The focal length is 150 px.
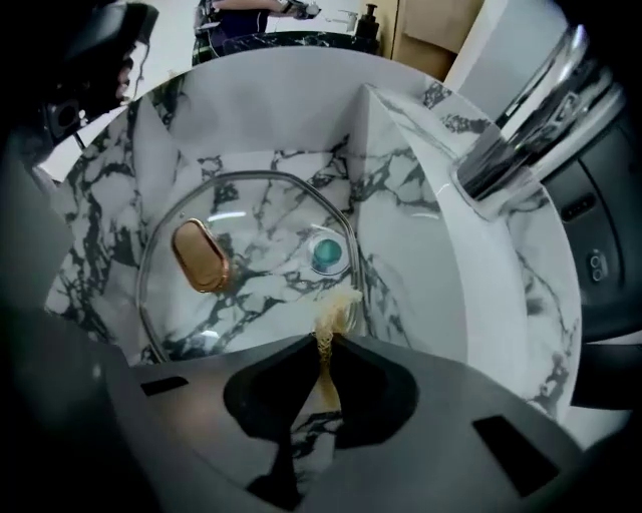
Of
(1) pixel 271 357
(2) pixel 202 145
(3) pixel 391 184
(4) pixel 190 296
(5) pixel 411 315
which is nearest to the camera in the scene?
(1) pixel 271 357

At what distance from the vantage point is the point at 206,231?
106 mm

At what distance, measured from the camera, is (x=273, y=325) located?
0.156 metres

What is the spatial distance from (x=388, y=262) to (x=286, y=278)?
0.114 metres

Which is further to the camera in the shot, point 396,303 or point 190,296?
point 190,296

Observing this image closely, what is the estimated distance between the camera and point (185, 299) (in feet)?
0.486

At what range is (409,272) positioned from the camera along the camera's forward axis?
0.091 meters

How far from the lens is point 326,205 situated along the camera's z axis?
8.32 inches

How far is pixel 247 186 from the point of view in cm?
20.6

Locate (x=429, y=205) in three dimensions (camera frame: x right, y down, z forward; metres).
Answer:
(0.059, -0.029, 0.071)

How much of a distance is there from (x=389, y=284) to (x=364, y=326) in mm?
76

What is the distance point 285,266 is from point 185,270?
4.13 inches

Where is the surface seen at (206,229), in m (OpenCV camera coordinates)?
(-0.099, -0.024, 0.107)

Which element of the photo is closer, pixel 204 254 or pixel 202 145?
pixel 204 254

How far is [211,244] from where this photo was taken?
0.335ft

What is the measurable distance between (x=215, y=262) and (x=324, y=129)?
0.843ft

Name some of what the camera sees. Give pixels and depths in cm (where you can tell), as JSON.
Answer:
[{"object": "thin yellowish scrubber", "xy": [336, 309]}, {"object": "glass pot lid", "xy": [255, 216]}, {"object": "teal drain", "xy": [326, 252], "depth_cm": 18.9}, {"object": "chrome faucet", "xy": [521, 131]}, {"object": "marble-patterned sink", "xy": [422, 281], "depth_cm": 7.9}]

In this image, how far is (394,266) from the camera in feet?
0.362
